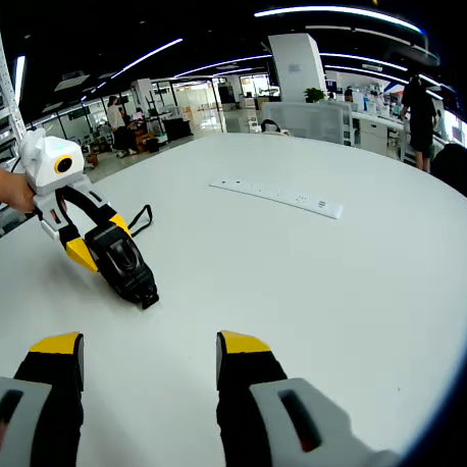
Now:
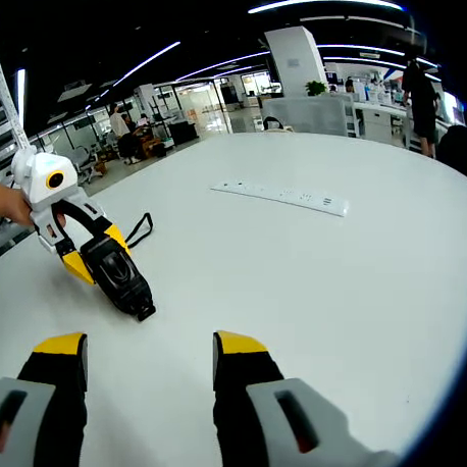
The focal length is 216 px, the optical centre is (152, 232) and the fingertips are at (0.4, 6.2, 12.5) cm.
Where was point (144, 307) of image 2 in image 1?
[148, 295]
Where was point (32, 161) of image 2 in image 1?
[41, 144]
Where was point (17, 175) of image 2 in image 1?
[25, 157]
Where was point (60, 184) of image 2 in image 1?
[68, 169]
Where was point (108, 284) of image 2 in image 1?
[114, 272]
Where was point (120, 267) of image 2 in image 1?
[127, 255]
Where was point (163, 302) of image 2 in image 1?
[165, 292]
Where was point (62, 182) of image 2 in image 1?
[70, 167]
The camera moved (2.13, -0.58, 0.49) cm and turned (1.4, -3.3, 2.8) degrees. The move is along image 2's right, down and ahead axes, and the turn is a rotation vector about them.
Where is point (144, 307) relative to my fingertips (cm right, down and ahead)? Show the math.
Same point in image 1: (148, 295)
Lens distortion: small
With the camera's turn undone = (148, 295) rotated by (-1.4, 3.3, -2.8) degrees = (164, 301)
Disparity in x = 164 - 144 = 20 px
Pixels from centre = 164 - 152 = 12 px
Depth = (focal length * move right - pixels from centre * move ahead) / disparity = (216 * 2.13 - 12 * 0.49) / 20 = (460.08 - 5.88) / 20 = 454.2 / 20 = 22.7 cm
Right of the camera: about -0.8 cm
Down from the camera: about 8.2 cm
Offset = (right, down, depth) - fingertips = (-0.8, 8.2, 22.7) - (0.4, 6.2, 12.5) = (-1.2, 2.0, 10.2) cm
Is that point where the fingertips would close? no
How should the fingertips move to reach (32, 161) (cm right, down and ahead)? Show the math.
Same point in image 1: (41, 144)
Lens distortion: too large to triangulate
Estimated depth: about 23.0 cm
Right of the camera: about -15.0 cm
Down from the camera: about -8.9 cm
Offset = (right, down, depth) - fingertips = (-15.0, -8.9, 23.0) - (0.4, 6.2, 12.5) = (-15.4, -15.1, 10.5) cm
Is that point where the fingertips would close? no
